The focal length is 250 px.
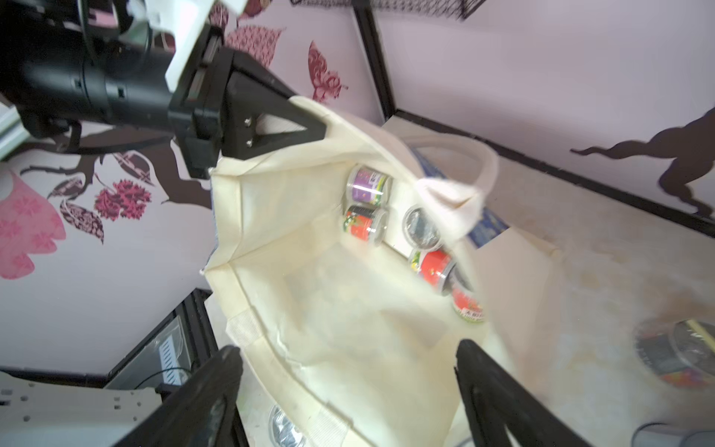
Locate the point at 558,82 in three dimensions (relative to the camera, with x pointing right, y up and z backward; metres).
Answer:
(0.335, 0.203, -0.401)

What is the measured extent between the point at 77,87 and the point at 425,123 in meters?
0.659

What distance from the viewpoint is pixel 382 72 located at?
0.680 meters

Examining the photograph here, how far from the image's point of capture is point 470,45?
0.467 metres

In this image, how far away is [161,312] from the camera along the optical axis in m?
0.657

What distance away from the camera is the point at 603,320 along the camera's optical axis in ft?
1.152

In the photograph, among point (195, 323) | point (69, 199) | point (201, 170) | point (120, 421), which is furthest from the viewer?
point (195, 323)

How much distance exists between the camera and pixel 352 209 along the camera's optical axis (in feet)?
1.389

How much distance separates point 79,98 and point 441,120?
64.5 centimetres

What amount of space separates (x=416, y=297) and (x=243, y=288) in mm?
254

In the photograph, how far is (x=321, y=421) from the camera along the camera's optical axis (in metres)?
0.270

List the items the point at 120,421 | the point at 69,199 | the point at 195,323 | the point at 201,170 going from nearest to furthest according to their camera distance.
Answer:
the point at 201,170, the point at 120,421, the point at 69,199, the point at 195,323

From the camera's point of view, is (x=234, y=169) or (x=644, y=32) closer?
(x=234, y=169)

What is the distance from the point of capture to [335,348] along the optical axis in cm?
32.6

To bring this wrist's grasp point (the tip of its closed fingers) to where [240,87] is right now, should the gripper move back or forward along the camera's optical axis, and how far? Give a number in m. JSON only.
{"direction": "forward", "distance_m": 0.089}

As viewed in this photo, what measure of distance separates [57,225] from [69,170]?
0.104 metres

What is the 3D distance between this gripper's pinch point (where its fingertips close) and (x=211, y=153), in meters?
0.165

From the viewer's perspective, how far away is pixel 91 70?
6.61 inches

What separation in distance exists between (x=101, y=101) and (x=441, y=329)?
42.7 cm

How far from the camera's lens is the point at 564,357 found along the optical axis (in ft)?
1.132

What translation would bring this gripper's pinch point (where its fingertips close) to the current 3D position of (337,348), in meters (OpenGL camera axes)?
(-0.018, -0.109, -0.233)

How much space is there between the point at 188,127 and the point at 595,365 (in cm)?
51.9

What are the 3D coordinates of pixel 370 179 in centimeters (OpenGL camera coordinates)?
(3.2, 5.6, -39.2)

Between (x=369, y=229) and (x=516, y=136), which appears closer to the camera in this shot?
(x=369, y=229)

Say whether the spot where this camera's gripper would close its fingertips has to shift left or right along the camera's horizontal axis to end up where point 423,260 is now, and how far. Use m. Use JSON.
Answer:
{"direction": "right", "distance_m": 0.111}

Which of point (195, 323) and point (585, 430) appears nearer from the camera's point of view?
point (585, 430)

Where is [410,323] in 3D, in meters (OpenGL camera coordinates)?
(0.088, -0.145, -0.369)
